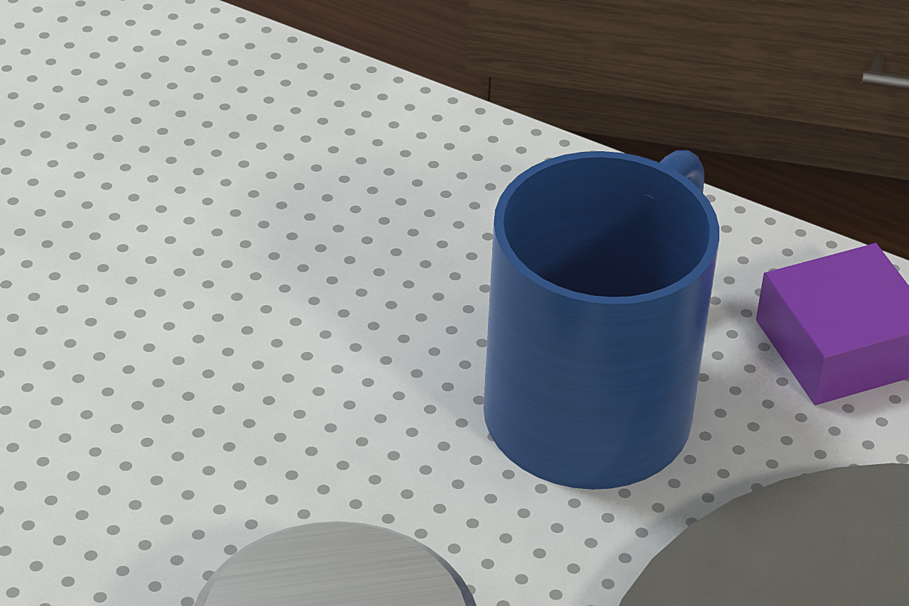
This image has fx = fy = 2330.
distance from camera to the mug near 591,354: 27.9 inches.
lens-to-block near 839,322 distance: 30.6 inches.
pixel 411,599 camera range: 26.5 inches.
